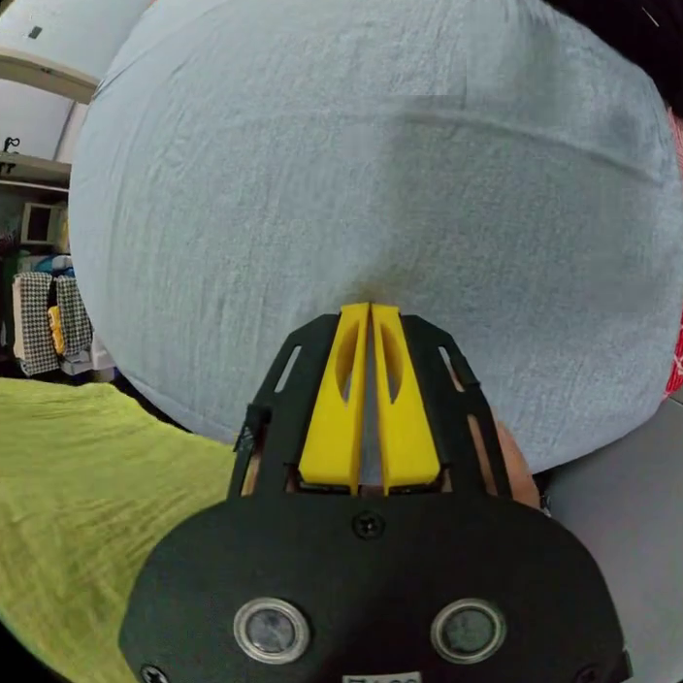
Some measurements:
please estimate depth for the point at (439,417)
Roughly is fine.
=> 7 cm.
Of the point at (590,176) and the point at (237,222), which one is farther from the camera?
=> The point at (237,222).
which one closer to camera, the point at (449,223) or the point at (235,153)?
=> The point at (449,223).
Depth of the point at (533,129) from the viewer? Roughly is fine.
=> 12 cm.
